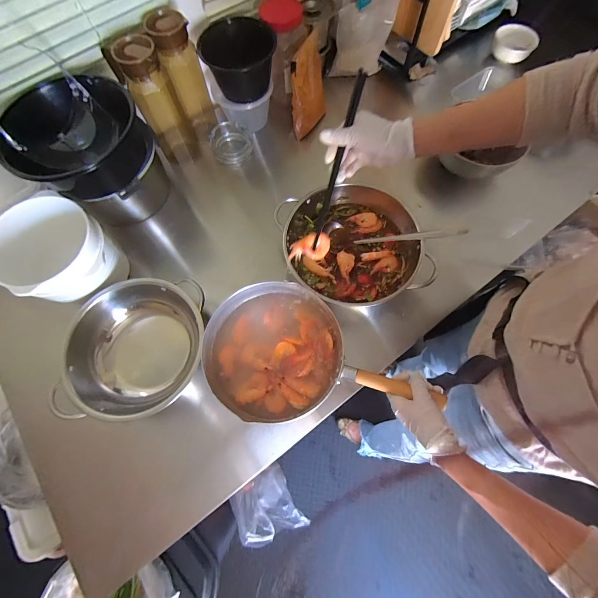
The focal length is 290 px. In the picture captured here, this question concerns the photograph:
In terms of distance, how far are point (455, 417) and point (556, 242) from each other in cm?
98.8

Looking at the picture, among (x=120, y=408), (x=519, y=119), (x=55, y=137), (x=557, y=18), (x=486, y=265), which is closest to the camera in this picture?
(x=519, y=119)

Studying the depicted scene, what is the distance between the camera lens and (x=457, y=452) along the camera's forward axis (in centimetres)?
38.5

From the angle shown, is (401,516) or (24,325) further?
(401,516)

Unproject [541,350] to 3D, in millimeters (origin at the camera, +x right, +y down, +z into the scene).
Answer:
(244, 52, 293)

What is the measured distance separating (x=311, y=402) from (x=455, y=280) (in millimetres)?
492

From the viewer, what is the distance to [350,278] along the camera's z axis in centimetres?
59.6

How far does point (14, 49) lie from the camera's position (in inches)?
18.48

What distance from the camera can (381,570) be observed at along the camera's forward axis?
107.7 cm

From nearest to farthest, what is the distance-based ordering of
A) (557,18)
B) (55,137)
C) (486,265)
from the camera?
(55,137)
(486,265)
(557,18)

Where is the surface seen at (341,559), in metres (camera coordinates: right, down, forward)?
(0.159, 0.979, 1.092)

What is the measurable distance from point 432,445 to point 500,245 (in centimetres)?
50.1

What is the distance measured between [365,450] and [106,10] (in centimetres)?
142.7

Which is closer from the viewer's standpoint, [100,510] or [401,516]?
[100,510]

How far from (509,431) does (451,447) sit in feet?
0.308

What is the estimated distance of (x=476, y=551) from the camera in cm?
106.9

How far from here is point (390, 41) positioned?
820 millimetres

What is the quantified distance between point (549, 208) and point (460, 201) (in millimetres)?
199

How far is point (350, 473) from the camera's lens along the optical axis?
122.2 cm

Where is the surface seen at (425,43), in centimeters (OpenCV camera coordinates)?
(31.7, -64.1, 73.0)

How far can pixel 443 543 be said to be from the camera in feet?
3.599

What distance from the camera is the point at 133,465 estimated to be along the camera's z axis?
1.914 ft

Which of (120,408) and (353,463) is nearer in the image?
(120,408)
